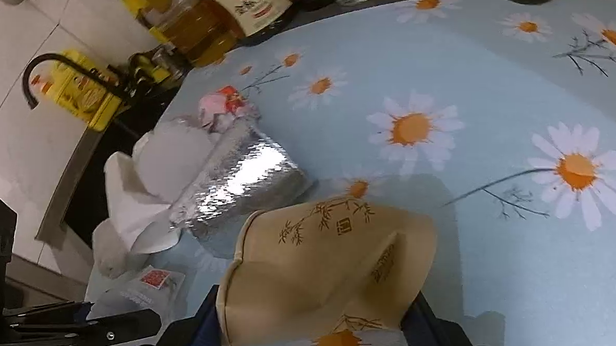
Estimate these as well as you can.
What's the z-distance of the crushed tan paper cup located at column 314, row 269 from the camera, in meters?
0.111 m
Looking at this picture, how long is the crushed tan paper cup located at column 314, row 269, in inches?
3.1 in
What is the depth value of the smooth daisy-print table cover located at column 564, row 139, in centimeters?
13.3 cm
